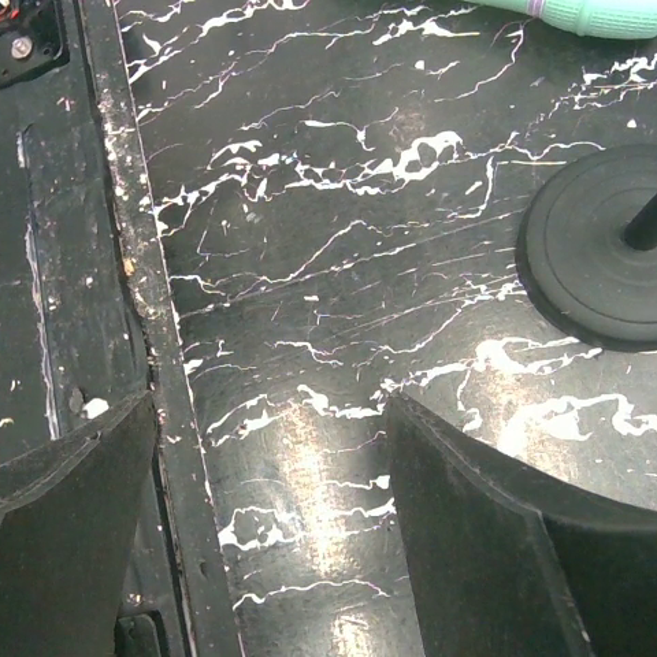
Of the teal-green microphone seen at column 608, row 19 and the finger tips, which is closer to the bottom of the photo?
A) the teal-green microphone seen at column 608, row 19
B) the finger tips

B

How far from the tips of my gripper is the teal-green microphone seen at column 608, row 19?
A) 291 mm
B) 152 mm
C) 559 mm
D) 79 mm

A

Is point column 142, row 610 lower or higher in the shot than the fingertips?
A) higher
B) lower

B

